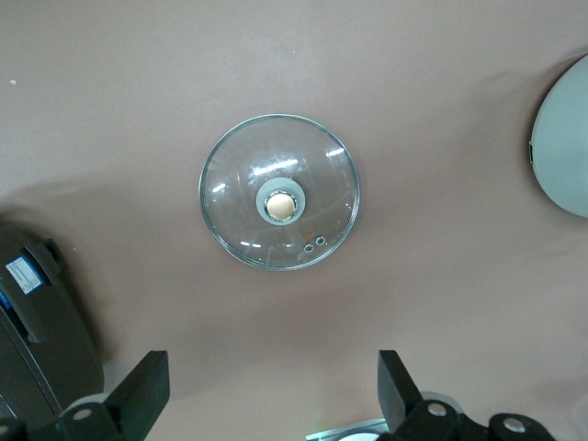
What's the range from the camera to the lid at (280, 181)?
50.0 cm or so.
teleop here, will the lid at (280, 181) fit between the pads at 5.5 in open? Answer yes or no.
no
